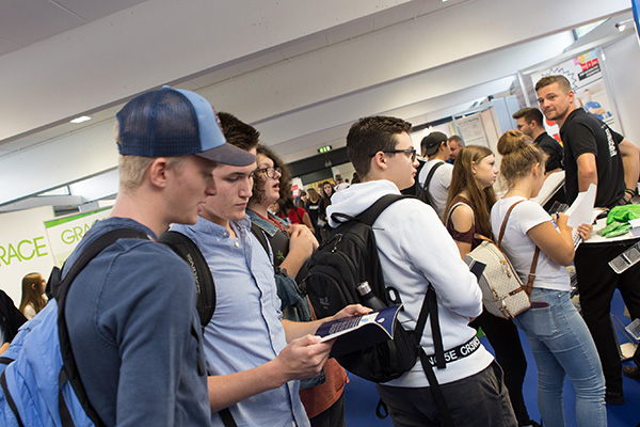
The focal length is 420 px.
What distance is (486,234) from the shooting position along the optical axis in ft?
8.20

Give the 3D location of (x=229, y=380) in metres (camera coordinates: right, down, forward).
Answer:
(-0.23, 0.43, 1.09)

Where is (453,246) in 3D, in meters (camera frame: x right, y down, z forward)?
(0.47, 0.11, 1.48)

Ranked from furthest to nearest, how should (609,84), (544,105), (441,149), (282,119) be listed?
(282,119) → (609,84) → (441,149) → (544,105)

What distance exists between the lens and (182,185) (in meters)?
0.85

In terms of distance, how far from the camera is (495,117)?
7605mm

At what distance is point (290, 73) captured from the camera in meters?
6.69

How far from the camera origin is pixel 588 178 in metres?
2.82

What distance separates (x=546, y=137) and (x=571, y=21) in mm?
2728

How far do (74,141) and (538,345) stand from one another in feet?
26.7

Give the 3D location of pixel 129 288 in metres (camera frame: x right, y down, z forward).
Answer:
(-0.30, 0.12, 0.67)

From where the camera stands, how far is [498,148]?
241 centimetres

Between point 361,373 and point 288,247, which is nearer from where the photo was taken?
point 361,373

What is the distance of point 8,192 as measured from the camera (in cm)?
770

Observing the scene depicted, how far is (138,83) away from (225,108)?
8.97 feet

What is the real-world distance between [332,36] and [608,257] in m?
4.94

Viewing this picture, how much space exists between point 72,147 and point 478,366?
27.0 feet

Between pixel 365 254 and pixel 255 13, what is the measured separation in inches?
136

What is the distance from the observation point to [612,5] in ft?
18.1

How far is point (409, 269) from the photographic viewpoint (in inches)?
58.2

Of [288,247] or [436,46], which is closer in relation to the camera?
[288,247]

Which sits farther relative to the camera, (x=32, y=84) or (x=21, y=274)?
(x=21, y=274)

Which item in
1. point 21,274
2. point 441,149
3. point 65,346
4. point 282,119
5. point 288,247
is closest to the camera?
point 65,346
